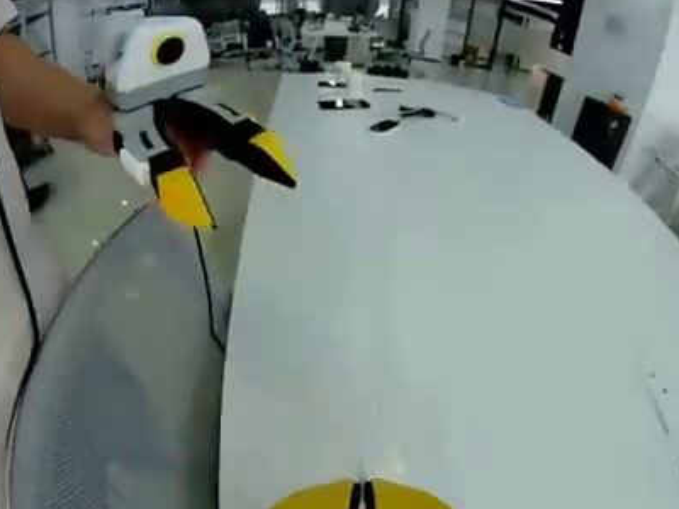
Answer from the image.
depth of the surface at (269, 414) (millimetres): 328
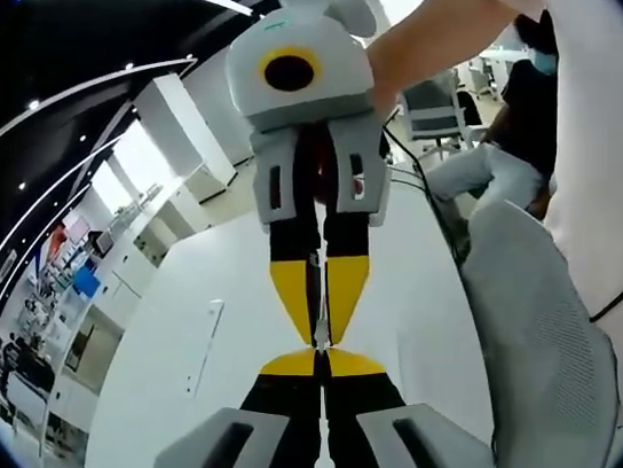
depth of the surface at (465, 131) (millimetres): 972
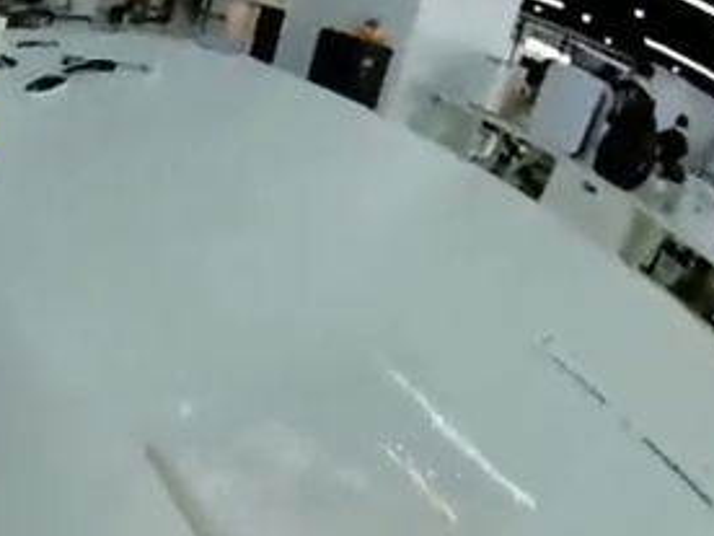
depth of the surface at (640, 174) (millimetres): 2330
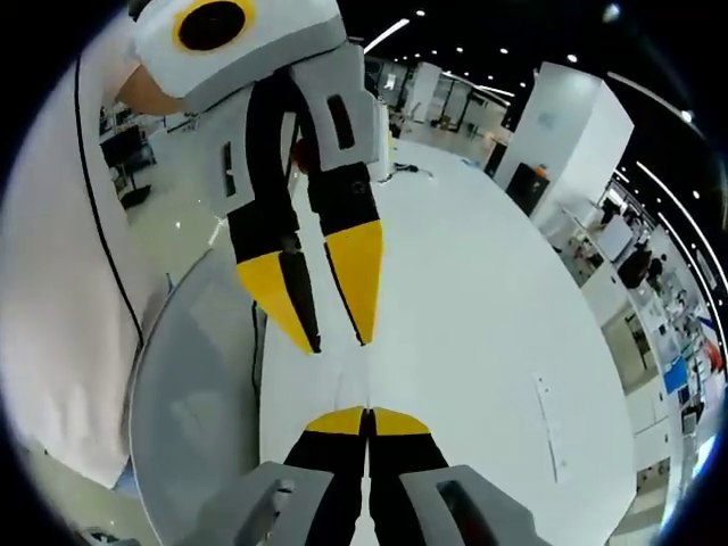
depth of the thin white strip at pixel (548, 425) (millimetres): 363
